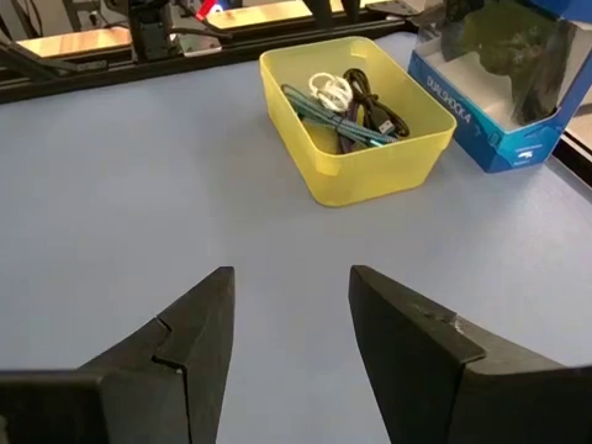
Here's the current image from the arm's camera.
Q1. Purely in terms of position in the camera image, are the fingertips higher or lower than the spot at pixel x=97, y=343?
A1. Higher

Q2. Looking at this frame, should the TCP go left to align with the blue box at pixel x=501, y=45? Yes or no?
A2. No

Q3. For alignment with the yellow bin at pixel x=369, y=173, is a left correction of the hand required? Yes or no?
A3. No

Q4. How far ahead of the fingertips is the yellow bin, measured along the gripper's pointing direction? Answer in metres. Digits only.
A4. 0.22

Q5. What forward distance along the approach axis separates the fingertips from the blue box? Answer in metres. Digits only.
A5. 0.28

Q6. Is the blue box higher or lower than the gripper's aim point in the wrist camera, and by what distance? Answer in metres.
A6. up: 0.08

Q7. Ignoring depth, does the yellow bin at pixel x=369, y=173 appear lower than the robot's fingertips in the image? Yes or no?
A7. No

